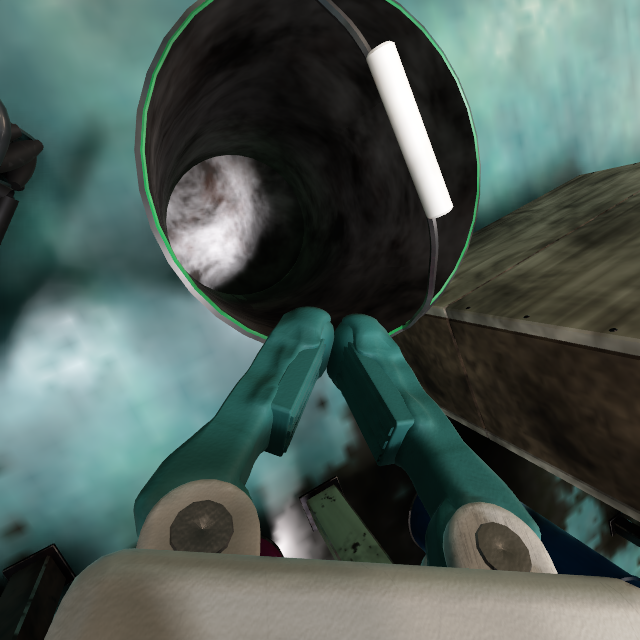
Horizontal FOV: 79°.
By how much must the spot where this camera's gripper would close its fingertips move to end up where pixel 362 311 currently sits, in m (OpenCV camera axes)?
(0.033, -0.013, 0.204)

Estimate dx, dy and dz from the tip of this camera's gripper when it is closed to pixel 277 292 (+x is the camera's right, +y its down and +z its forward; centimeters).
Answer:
(-6.3, -4.4, 42.0)

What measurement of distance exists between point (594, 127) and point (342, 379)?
99.1cm

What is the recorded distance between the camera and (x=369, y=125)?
0.353 m

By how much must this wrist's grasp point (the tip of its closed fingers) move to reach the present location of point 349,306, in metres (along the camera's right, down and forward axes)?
(0.024, -0.018, 0.230)

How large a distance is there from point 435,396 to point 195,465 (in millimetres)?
575

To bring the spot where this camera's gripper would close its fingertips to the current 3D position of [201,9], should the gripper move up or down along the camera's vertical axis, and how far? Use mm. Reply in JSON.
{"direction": "up", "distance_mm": 165}

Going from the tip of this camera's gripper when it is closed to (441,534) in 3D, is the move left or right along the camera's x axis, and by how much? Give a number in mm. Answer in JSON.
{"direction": "right", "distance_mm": 19}

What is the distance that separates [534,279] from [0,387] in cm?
66.9

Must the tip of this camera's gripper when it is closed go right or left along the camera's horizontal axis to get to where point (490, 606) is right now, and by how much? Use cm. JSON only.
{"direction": "right", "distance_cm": 1.6}

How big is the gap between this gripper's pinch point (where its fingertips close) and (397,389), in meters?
0.034

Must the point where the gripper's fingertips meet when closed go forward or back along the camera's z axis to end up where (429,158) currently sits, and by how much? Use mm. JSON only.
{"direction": "forward", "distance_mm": 37}

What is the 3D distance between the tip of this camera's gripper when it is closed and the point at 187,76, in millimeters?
231

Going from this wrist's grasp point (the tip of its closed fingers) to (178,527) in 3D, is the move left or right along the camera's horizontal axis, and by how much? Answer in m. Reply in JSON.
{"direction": "left", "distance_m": 0.024}

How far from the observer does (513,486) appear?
34.22 inches

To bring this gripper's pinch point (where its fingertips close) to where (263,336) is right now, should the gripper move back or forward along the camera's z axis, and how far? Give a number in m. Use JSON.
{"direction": "forward", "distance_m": 0.110}

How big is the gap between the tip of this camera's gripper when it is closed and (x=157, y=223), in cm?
13.3

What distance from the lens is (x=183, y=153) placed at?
427 millimetres

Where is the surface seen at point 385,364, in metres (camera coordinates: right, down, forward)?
(0.017, 0.012, 0.103)

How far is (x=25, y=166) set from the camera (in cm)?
43.1
